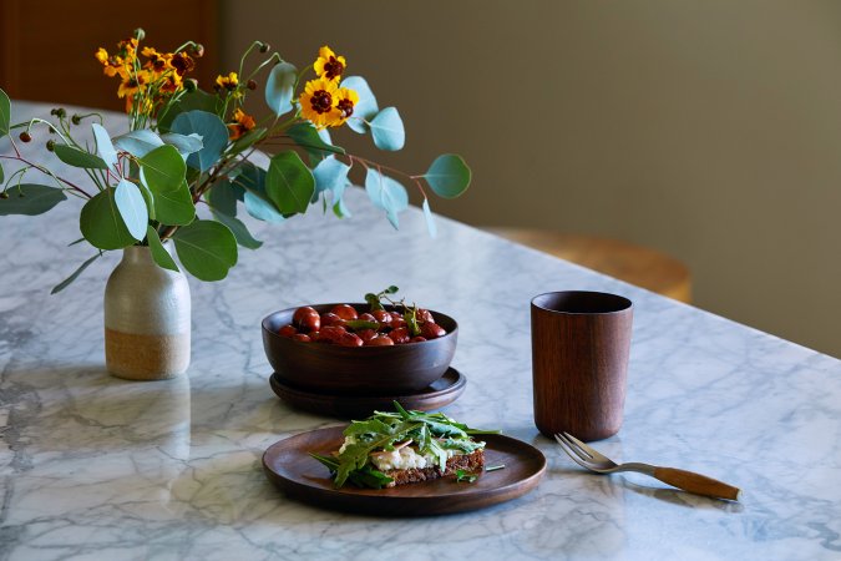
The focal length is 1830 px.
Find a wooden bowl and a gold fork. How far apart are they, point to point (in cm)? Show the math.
Wooden bowl: at (358, 359), depth ≈ 151.0 cm
Gold fork: at (652, 470), depth ≈ 139.1 cm
Offset across the image ≈ 24.1 cm
Depth offset = 151.0 - 139.1 = 11.9 cm
Straight-line distance = √(offset across the image² + depth offset²) = √(24.1² + 11.9²) = 26.9 cm
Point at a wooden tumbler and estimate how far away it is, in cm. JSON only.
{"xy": [579, 362], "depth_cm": 147.3}
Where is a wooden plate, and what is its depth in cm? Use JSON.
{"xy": [410, 496], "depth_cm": 131.5}
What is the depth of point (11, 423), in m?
1.516
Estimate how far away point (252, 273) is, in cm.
202.3
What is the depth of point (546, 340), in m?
1.482
